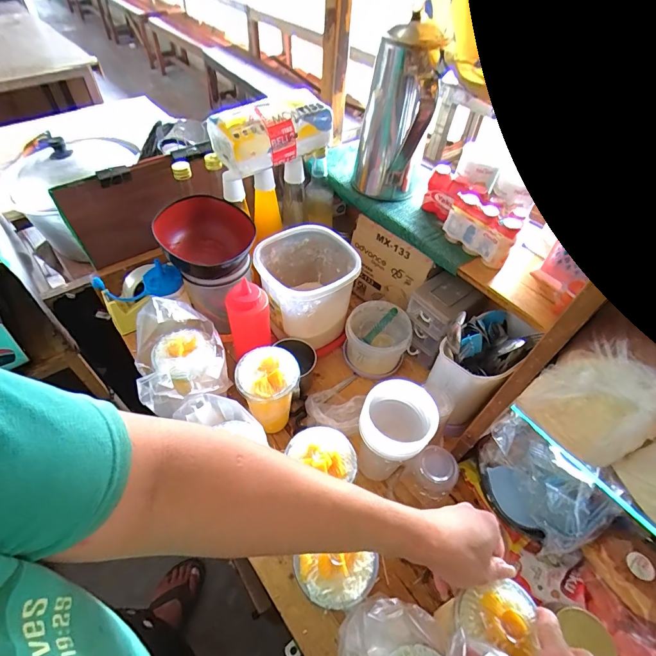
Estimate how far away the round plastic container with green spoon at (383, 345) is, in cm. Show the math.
Edge pixels: (377, 300), (377, 379)
Actual span parallel to the image plane ≈ 15.1 cm
Span in pixels = 379 − 300 = 79 px
Focal length ≈ 380 px
Depth = focal length × actual span / span in pixels = 380 × 15.1 / 79 = 72.6 cm
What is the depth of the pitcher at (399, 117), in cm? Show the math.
Edge pixels: (419, 11), (372, 199)
Actual span parallel to the image plane ≈ 32.4 cm
Span in pixels = √((419 − 372)² + (199 − 11)²) = 194 px
Depth = focal length × actual span / span in pixels = 380 × 32.4 / 194 = 63.5 cm
